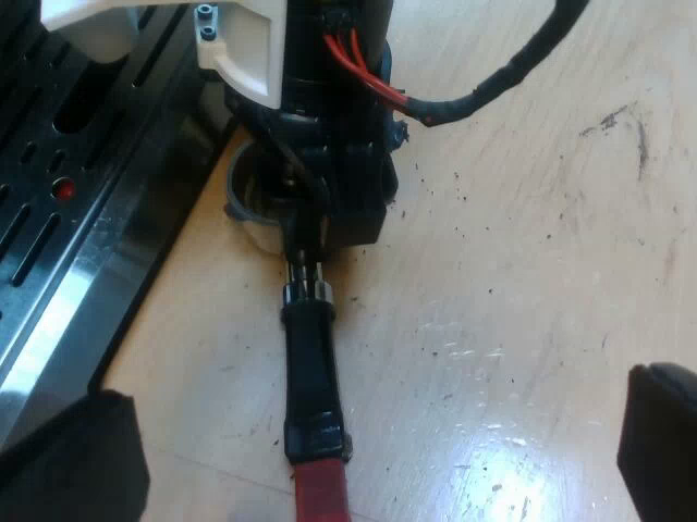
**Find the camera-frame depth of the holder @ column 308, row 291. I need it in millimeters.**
303mm

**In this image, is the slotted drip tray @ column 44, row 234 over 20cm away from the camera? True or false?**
True

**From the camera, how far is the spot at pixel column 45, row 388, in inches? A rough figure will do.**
11in

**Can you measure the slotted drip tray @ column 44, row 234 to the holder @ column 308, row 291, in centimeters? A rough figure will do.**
12cm

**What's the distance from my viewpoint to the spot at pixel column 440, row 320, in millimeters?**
314mm

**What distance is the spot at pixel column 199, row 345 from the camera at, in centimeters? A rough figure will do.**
32cm

